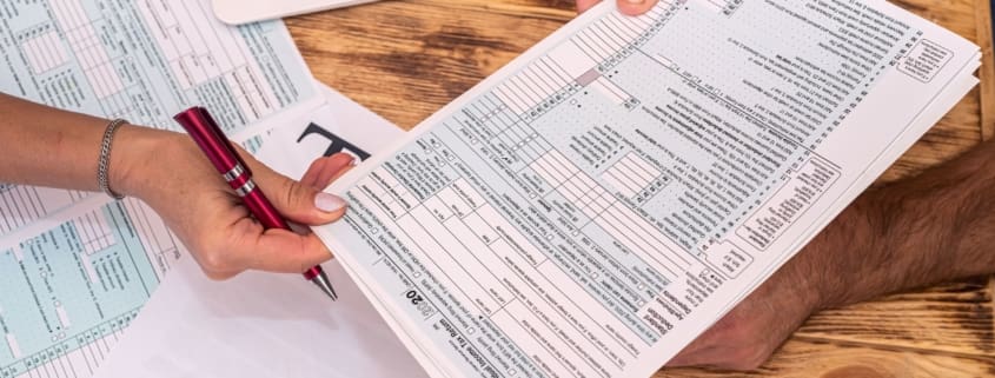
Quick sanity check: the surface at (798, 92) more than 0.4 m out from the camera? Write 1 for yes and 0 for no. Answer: 1
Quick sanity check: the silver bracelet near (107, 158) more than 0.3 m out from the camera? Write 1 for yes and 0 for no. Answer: 1
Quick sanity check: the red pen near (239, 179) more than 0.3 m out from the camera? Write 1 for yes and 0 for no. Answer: 1
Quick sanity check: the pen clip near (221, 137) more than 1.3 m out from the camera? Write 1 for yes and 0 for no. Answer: 0
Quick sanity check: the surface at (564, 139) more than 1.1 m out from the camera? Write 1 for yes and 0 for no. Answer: 0
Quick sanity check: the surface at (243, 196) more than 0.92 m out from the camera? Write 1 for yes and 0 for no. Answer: 0
